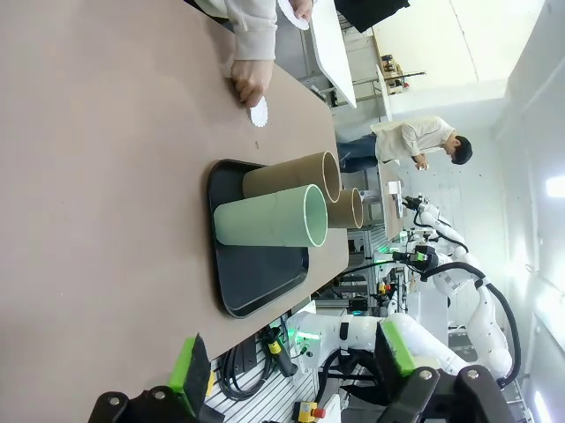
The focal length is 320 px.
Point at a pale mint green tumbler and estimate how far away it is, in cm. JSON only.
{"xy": [289, 218], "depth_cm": 40.8}
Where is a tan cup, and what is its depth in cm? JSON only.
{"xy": [316, 169], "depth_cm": 48.6}
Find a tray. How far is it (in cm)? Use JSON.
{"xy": [253, 275], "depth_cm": 57.1}
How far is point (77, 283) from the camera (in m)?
0.275
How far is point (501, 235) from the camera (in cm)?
439.0
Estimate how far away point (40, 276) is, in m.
0.238
